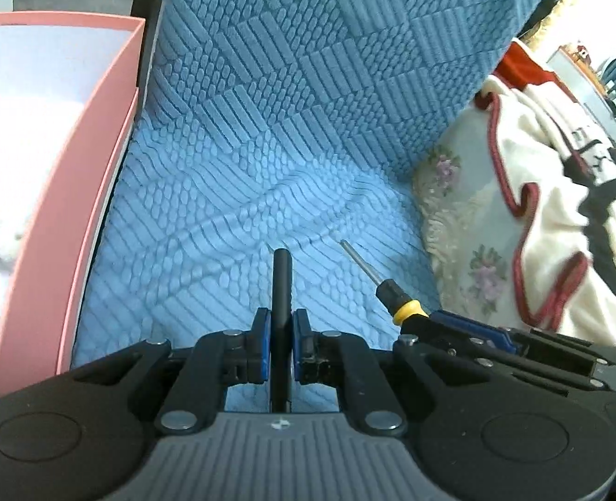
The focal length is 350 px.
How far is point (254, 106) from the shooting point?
1.161 feet

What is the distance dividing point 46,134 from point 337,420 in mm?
370

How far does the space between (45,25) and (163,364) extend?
351 mm

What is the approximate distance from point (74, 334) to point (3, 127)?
0.247 metres

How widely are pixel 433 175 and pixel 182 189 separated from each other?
32.0 centimetres

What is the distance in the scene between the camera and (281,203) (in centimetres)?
35.6

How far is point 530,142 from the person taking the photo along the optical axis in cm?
33.8

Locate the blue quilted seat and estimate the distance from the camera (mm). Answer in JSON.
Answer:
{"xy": [209, 223], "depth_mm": 308}

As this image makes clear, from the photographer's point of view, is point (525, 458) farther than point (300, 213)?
No

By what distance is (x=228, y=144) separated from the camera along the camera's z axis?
36.6cm

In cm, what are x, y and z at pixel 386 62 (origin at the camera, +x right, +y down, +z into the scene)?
(8.7, -19.9, 33.3)

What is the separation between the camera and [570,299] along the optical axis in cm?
25.0

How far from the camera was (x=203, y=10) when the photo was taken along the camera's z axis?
0.257 meters

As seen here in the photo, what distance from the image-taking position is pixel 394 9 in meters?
0.282

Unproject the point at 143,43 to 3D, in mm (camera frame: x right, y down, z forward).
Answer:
(-157, -203, 275)

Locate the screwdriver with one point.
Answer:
[394, 290]

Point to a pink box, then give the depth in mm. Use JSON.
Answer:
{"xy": [66, 243], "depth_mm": 175}

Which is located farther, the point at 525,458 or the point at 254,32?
the point at 254,32

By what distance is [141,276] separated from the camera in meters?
0.256

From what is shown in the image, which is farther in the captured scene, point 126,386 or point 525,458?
point 126,386
